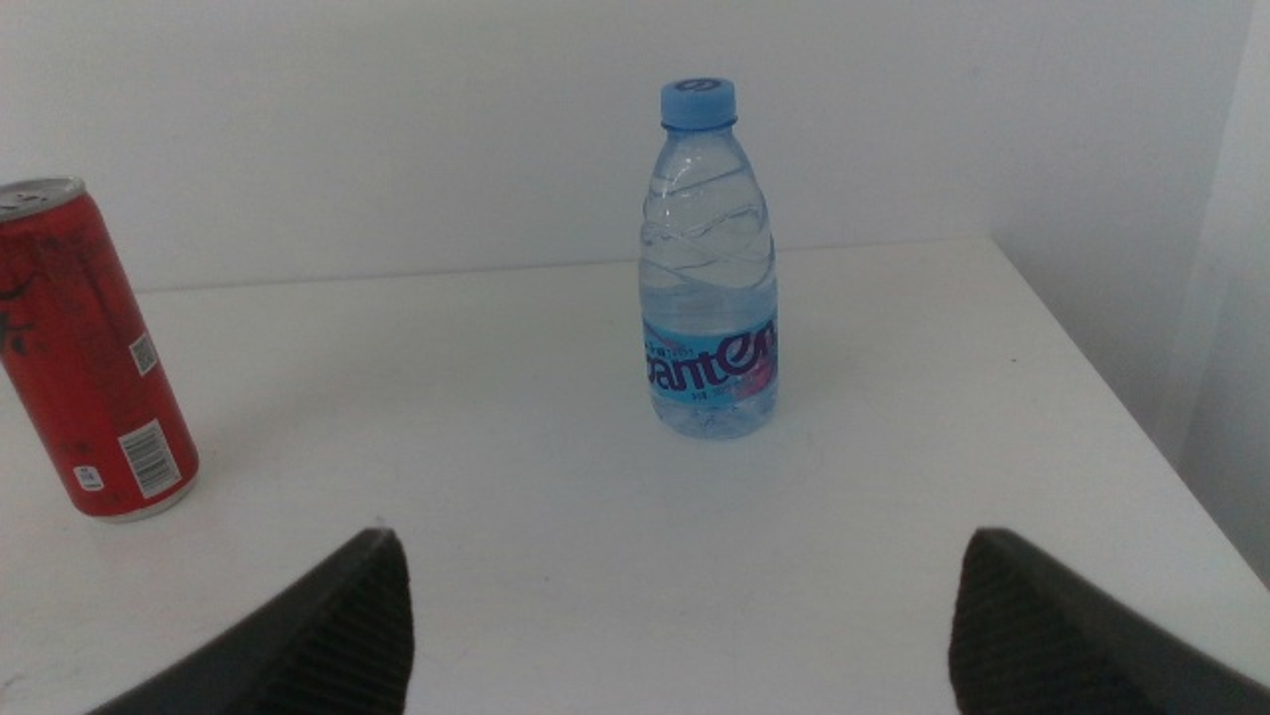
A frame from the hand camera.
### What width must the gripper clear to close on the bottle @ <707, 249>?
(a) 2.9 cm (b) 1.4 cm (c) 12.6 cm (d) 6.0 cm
(d)

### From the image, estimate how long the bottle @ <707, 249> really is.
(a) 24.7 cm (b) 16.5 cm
(b)

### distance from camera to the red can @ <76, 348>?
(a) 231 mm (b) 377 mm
(b)

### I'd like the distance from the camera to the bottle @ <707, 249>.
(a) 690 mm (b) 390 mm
(b)

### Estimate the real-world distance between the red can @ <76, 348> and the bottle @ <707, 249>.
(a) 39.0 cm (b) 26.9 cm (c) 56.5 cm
(b)

